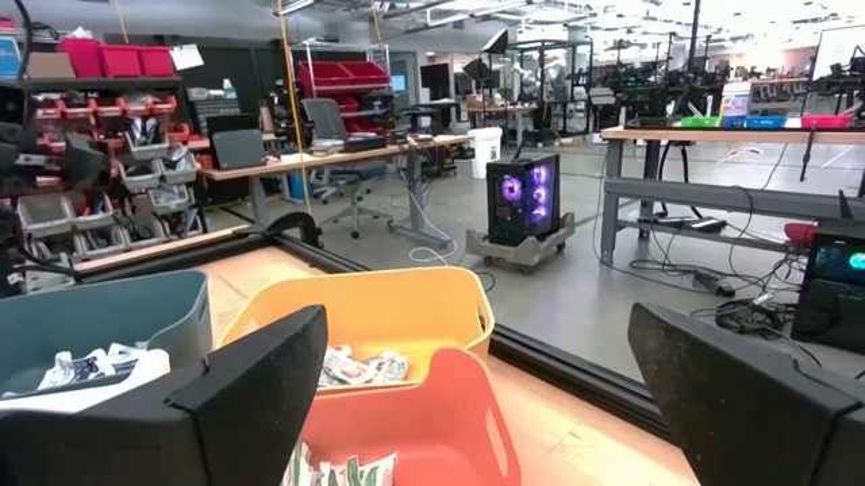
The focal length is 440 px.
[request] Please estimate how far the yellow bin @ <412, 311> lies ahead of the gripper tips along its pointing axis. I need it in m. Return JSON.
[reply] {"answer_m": 0.296}
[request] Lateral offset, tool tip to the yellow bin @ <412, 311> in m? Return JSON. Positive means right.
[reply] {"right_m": -0.031}
